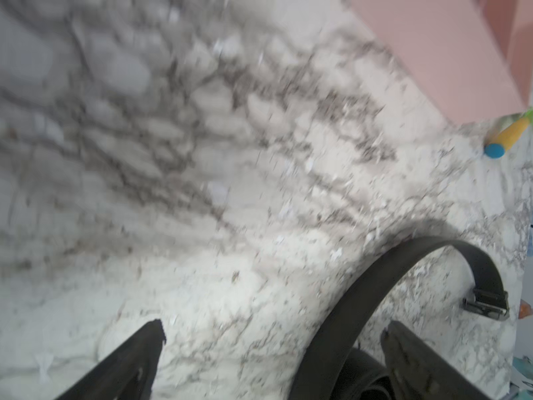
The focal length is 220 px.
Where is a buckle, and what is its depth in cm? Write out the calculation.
Location: (489, 304)
Edge pixels: (484, 316), (487, 291)
Span in pixels = √((487 − 484)² + (316 − 291)²) = 25 px
Real span ≈ 3.8 cm
Depth = focal length × real span / span in pixels = 220 × 3.8 / 25 = 33.4 cm
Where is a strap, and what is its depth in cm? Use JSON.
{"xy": [336, 336], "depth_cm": 18.9}
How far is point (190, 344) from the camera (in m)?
0.148
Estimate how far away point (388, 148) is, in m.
0.240
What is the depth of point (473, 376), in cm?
40.6
